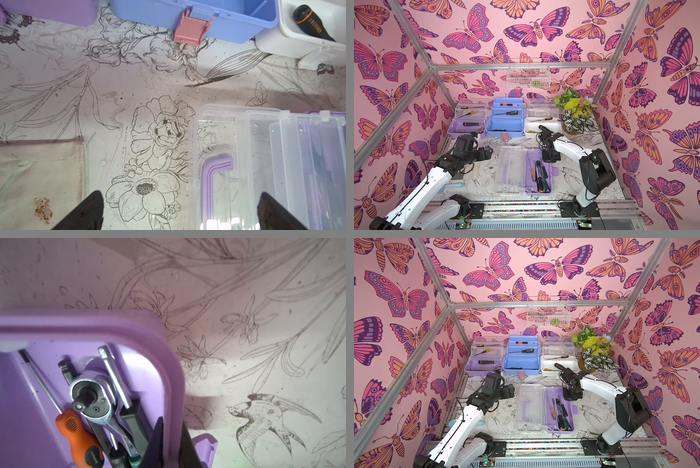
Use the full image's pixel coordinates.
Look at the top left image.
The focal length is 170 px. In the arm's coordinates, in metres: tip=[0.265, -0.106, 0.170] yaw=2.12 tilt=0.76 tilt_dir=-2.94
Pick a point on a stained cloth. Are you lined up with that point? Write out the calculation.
Stained cloth: at (11, 187)
Going straight down, the gripper lands at: (148, 169)
Gap right in the picture ~ -0.153 m
Gap up in the picture ~ -0.013 m
Picture right, in the arm's axes = (cos(yaw), sin(yaw)) = (cos(2.12), sin(2.12)) = (-0.522, 0.853)
Picture up, in the arm's axes = (-sin(yaw), cos(yaw)) = (-0.853, -0.522)
Move = gap right * picture right + gap up * picture up = -0.153 * (-0.522, 0.853) + (-0.013) * (-0.853, -0.522) = (0.091, -0.124) m
New position = tip + move = (0.265, -0.106) + (0.091, -0.124) = (0.356, -0.230) m
Distance to move = sqrt(0.091**2 + (-0.124)**2) = 0.154 m
Lined up (within 0.02 m)? 0.154 >= 0.02, so no
